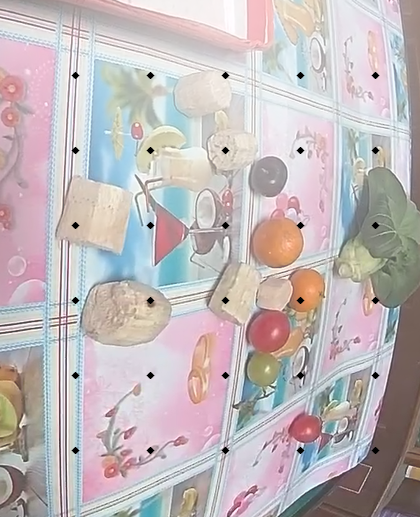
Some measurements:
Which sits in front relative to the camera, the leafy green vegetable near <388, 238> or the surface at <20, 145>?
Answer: The surface at <20, 145>
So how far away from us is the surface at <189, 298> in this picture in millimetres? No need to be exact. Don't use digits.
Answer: Two hundred seventy-three millimetres
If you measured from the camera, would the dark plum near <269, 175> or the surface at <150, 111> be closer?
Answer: The surface at <150, 111>
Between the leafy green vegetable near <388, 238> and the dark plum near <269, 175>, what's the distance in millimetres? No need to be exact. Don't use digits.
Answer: One hundred ninety millimetres
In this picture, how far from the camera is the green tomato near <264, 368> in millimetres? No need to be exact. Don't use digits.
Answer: Three hundred twenty-six millimetres
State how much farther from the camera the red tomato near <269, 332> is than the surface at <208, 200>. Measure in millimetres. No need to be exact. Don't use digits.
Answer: Forty-two millimetres
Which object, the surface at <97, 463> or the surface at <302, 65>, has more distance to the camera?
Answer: The surface at <302, 65>
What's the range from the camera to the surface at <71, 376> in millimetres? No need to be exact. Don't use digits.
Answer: Two hundred seventeen millimetres
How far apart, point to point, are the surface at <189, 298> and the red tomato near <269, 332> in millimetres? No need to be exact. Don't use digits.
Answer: Seventy-five millimetres
